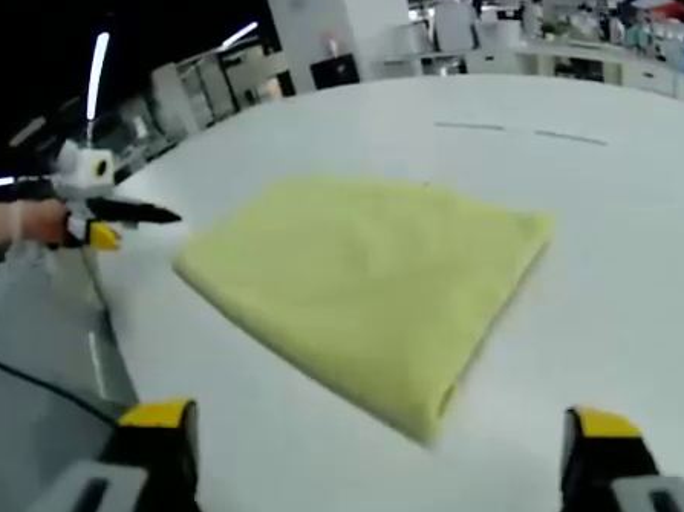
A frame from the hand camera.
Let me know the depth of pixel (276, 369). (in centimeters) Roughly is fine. 20
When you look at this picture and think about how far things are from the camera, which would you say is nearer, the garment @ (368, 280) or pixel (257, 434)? pixel (257, 434)
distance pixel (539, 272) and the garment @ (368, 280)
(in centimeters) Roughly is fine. 13
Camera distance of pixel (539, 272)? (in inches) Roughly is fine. 8
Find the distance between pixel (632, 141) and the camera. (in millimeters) 313
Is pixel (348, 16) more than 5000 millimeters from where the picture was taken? No
